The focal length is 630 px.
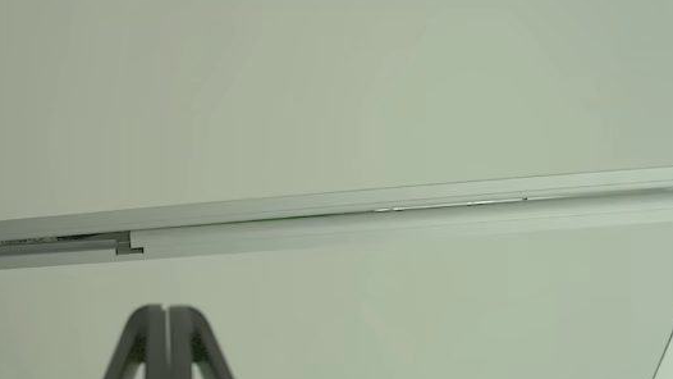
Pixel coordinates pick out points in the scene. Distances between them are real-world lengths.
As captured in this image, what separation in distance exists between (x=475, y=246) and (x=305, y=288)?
21.1cm

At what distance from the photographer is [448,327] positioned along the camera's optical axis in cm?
87.6

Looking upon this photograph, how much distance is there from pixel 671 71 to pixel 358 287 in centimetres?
40.6

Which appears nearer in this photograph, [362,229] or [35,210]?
[35,210]

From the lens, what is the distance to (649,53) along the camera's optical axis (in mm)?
756

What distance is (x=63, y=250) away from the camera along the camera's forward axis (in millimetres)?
697

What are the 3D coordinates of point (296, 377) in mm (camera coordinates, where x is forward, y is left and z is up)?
(864, 54, -257)

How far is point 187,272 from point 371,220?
22.9 cm

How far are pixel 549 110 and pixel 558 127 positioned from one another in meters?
0.024

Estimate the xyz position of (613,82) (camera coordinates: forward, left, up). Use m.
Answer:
(0.762, -0.284, 0.110)

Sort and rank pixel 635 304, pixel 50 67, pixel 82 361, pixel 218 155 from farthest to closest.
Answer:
pixel 635 304
pixel 82 361
pixel 218 155
pixel 50 67

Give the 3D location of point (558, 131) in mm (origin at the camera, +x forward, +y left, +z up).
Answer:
(773, -234, 61)

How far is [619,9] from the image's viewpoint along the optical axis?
726 millimetres

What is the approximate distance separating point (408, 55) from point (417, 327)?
0.361 meters

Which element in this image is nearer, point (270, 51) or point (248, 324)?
point (270, 51)

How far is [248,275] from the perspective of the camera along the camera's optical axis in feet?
2.565

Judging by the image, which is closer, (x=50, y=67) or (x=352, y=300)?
(x=50, y=67)

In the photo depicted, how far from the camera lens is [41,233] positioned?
27.12 inches

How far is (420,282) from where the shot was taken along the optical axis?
83.6cm

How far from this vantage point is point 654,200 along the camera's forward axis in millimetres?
808

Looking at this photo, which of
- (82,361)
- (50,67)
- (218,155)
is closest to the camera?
(50,67)

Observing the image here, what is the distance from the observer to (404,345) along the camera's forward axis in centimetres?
87.4

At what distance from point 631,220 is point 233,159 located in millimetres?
458
